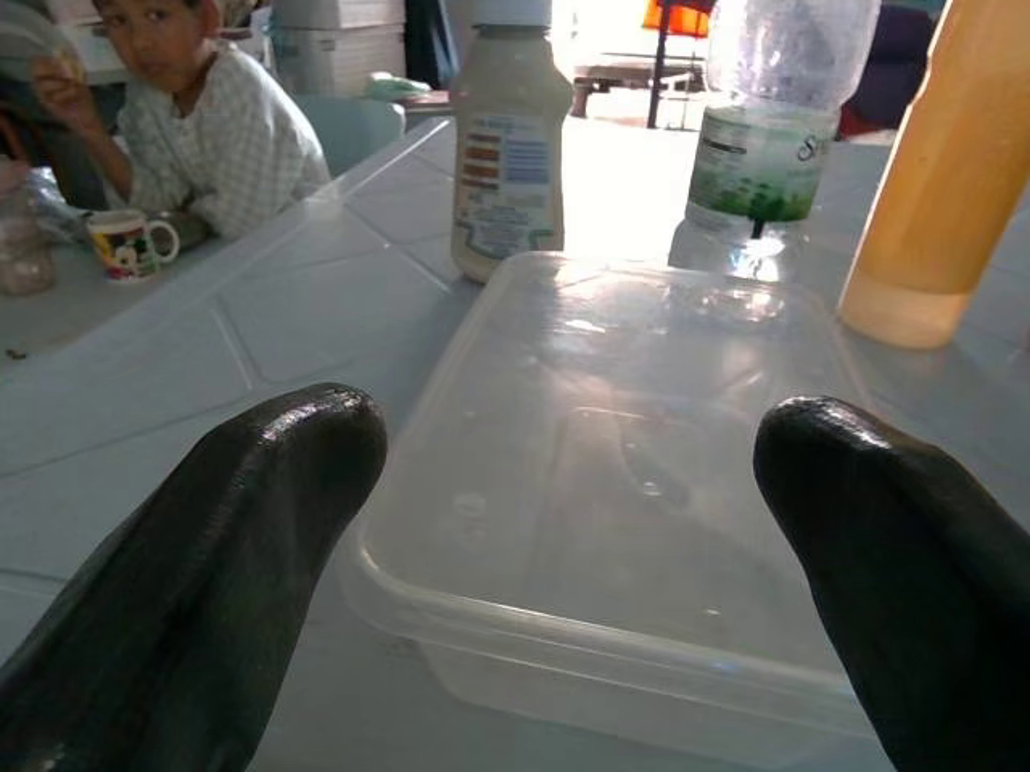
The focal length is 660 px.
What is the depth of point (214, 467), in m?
0.07
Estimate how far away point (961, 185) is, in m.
0.28
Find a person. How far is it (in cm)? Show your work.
Position in the image: (208, 129)
Edges: (97, 164), (256, 62)
Size in the image = sqrt((256 - 97)^2 + (164 - 62)^2) = 189 px
Actual size ≈ 30.1 cm
Depth = focal length * actual size / size in the image = 660 * 30.1 / 189 = 105.1 cm
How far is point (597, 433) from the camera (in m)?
0.23
